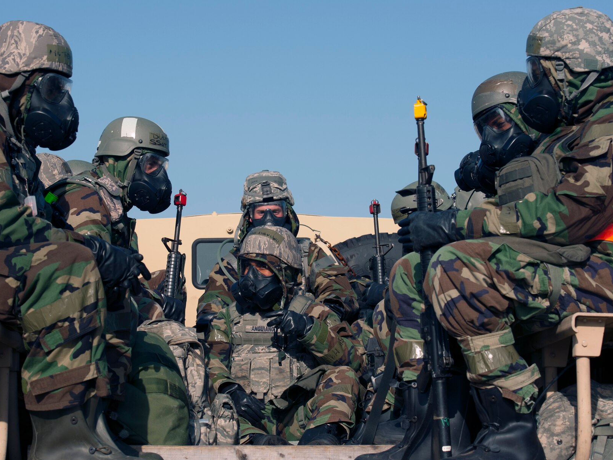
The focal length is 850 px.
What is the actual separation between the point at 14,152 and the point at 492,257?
2.17m

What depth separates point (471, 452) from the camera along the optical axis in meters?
3.29

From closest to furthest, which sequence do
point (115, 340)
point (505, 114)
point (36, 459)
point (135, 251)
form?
point (36, 459)
point (115, 340)
point (505, 114)
point (135, 251)

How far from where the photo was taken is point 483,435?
3340 millimetres

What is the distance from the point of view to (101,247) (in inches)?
146

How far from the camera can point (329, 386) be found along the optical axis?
558cm

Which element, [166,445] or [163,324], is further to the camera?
[163,324]

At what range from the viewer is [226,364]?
6.05 m

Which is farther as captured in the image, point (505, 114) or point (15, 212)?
point (505, 114)

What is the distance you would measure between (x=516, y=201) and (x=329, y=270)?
11.1 feet

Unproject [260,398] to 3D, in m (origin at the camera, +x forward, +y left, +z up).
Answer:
(5.84, 0.32, -1.16)

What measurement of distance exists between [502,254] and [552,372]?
59 cm

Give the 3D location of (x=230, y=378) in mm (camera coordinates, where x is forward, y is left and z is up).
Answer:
(5824, 527, -1026)

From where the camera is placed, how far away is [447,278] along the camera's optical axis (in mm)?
3414

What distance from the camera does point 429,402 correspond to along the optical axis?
12.0ft

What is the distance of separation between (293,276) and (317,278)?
31cm

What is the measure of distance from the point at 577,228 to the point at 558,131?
0.67m

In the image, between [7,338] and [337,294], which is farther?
[337,294]

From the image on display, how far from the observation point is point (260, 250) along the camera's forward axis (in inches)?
248

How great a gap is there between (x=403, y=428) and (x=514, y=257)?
1291 mm

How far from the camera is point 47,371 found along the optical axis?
3.30m

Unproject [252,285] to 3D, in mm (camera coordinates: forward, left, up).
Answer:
(6106, 393, -401)

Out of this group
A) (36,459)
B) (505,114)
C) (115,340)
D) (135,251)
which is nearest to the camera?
(36,459)
